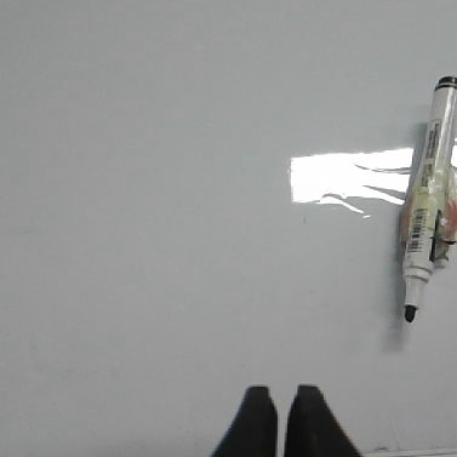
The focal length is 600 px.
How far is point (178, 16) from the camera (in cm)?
36.4
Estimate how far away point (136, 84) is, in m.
0.348
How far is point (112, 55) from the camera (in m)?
0.354
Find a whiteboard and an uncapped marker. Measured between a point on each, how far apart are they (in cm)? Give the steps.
Whiteboard: pixel (75, 234), depth ≈ 31.5 cm
Uncapped marker: pixel (428, 199), depth ≈ 29.9 cm
Difference across the image ≈ 18.2 cm
Depth difference = 31.5 − 29.9 = 1.6 cm
Distance = √(difference across the image² + depth difference²) = √(18.2² + 1.6²) = 18.3 cm
